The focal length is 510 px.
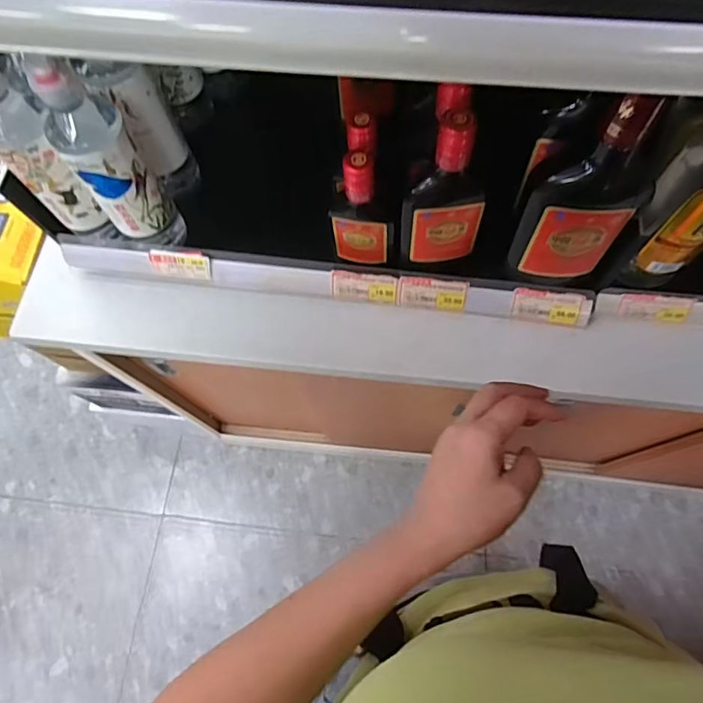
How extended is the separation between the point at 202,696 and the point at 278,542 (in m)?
0.973

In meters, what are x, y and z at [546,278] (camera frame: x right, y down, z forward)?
(0.196, -0.074, 0.507)

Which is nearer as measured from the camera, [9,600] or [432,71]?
[432,71]

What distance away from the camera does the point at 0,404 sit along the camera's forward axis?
4.725 ft

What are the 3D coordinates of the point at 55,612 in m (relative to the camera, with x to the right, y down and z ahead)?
(-0.691, 0.608, 1.233)

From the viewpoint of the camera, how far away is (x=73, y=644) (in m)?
1.210

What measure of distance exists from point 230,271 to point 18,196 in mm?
213

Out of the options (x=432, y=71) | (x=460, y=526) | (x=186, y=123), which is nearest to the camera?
(x=432, y=71)

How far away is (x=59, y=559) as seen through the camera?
128.5 centimetres

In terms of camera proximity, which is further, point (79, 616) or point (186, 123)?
point (79, 616)

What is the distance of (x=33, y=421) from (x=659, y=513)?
63.53 inches

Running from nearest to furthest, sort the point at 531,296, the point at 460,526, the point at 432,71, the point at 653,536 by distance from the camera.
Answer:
1. the point at 432,71
2. the point at 460,526
3. the point at 531,296
4. the point at 653,536

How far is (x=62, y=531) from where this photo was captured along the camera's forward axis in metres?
1.306

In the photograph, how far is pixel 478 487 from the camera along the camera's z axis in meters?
0.329

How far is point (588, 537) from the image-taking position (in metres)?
1.250

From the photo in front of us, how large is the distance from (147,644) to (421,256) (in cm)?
115.6

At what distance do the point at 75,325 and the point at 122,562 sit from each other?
90.5 cm

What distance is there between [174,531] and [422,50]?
1268 millimetres

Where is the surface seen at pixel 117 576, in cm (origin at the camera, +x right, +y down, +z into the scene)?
(-56.3, 53.8, 126.1)

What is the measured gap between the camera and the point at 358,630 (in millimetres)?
349

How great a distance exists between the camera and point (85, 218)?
1.746 feet

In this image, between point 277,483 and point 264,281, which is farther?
point 277,483

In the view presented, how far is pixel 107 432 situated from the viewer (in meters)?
1.373
